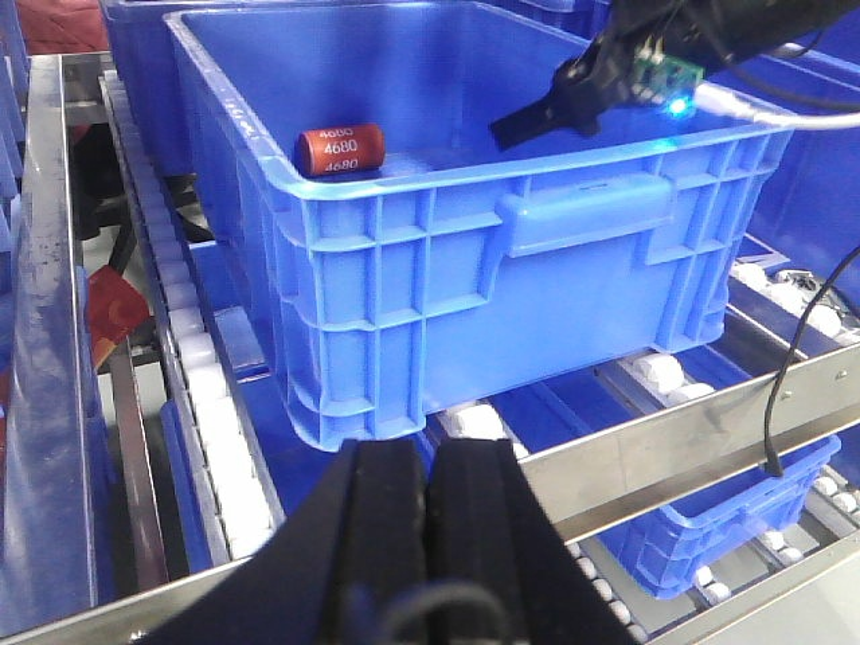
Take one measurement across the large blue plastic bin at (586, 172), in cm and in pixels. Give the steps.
Physical size ≈ 43.3 cm
Edges: (216, 238), (789, 136)
Size in pixels = √((789 - 216)² + (238 - 136)²) = 582 px
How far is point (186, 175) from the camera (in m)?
0.71
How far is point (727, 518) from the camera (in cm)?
80.0
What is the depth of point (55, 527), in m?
0.30
